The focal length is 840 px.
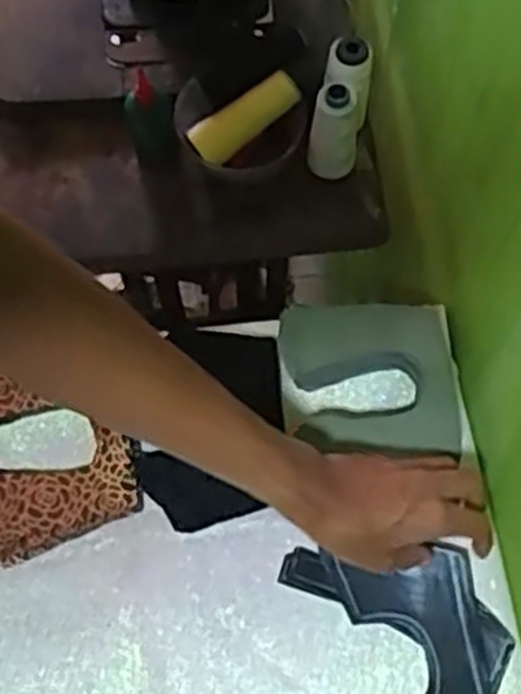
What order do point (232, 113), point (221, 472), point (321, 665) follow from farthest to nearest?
point (232, 113)
point (321, 665)
point (221, 472)

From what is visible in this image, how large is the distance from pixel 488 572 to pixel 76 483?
33.1 centimetres

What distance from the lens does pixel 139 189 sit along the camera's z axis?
806 millimetres

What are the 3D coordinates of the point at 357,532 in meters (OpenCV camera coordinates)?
(0.065, 0.121, 0.571)

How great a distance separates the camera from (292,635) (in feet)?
2.198

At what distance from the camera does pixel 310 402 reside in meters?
0.724

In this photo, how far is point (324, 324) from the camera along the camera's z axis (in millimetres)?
684

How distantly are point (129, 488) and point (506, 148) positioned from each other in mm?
390

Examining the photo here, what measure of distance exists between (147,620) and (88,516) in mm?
90

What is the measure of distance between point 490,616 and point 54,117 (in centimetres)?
59.3

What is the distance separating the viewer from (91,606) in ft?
2.234

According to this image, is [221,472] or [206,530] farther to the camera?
[206,530]

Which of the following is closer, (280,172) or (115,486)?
(115,486)

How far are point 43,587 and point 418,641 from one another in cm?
29.0

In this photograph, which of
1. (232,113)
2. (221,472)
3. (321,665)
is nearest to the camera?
(221,472)

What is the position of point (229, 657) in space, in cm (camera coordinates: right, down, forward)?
(-2.2, 23.1, 66.8)

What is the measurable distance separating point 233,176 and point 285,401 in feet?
0.723

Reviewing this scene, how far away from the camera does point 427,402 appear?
675mm

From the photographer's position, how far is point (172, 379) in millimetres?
503

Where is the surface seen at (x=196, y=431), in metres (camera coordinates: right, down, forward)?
(-0.038, 0.050, 0.525)

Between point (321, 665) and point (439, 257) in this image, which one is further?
point (439, 257)

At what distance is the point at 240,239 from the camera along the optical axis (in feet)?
2.632

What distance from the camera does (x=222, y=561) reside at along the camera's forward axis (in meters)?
0.691
